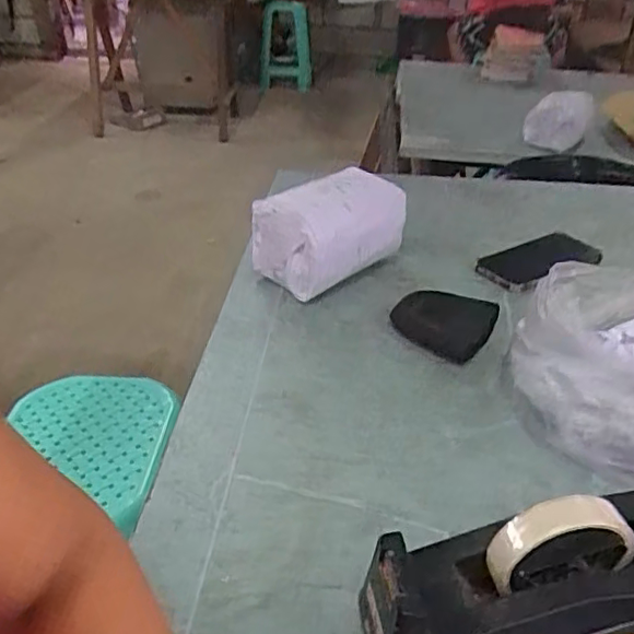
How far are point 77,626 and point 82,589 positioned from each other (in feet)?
0.053

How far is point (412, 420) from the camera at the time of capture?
62.0 cm

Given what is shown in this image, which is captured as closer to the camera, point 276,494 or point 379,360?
point 276,494

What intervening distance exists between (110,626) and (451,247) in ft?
2.508

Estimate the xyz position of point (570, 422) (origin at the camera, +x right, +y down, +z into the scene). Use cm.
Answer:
(22.4, 9.4, 56.5)

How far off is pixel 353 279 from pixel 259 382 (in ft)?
0.828

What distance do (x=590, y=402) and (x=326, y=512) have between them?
24.7 centimetres

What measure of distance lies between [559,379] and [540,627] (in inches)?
9.93

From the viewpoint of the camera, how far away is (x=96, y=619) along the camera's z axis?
28.9cm

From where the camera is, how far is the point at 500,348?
0.674 m

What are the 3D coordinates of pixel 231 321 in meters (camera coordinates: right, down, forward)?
(-0.106, 0.006, 0.790)

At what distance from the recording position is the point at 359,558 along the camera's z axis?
48.9 centimetres

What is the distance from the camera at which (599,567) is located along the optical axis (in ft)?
1.259

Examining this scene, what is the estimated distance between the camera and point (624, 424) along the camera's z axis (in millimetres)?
536

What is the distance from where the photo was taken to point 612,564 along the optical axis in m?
0.383

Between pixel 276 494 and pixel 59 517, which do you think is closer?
pixel 59 517

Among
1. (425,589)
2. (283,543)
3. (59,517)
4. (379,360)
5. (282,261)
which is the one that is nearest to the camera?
(59,517)

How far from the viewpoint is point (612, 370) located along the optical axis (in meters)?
0.542

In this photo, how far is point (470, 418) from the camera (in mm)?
625

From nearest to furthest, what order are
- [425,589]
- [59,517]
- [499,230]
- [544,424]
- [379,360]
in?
[59,517], [425,589], [544,424], [379,360], [499,230]

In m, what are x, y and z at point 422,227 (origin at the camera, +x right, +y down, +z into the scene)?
(0.173, -0.146, 1.047)

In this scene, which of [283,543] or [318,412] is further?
[318,412]

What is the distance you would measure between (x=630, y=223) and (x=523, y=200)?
165 mm
